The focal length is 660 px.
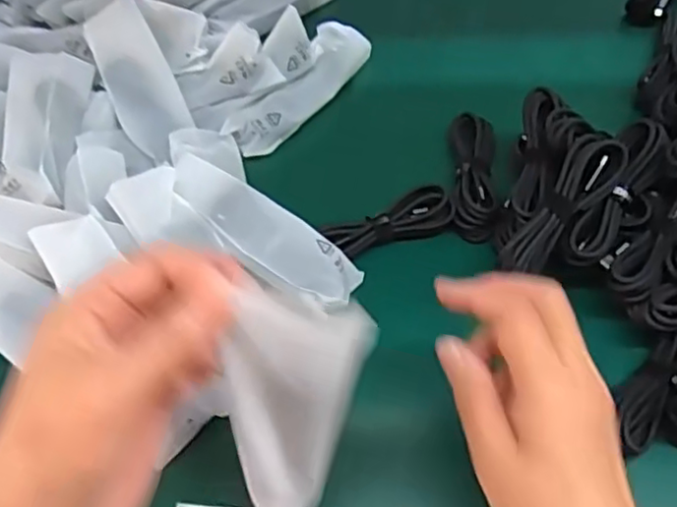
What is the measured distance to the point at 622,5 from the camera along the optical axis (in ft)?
1.98

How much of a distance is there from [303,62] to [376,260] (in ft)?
0.61

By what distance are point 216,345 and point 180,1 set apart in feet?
1.39

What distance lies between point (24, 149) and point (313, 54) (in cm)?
24.0

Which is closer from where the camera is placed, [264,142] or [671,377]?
[671,377]

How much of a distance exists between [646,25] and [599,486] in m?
0.47

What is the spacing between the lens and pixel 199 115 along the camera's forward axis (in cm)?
52.2

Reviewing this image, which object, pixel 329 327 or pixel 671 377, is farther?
pixel 671 377

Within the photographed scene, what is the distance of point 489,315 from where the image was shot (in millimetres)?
307

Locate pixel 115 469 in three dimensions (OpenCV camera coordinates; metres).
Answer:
(-0.080, 0.077, 0.238)

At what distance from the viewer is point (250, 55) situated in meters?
0.51

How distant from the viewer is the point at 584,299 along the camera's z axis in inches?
16.54

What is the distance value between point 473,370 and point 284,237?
0.17 meters

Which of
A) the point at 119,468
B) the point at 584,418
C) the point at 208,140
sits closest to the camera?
the point at 119,468

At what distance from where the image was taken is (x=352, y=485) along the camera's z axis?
0.46 meters

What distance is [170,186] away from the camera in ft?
1.43

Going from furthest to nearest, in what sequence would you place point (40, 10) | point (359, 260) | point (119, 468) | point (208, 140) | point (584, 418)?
point (40, 10) → point (208, 140) → point (359, 260) → point (584, 418) → point (119, 468)

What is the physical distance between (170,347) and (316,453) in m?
0.10

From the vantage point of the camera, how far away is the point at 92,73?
0.53 m

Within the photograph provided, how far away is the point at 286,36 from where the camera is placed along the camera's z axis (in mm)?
533

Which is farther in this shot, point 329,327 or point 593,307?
point 593,307

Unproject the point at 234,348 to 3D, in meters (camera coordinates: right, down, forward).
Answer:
(-0.041, 0.037, 0.260)

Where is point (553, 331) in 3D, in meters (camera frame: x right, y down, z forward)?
(0.095, 0.035, 0.294)
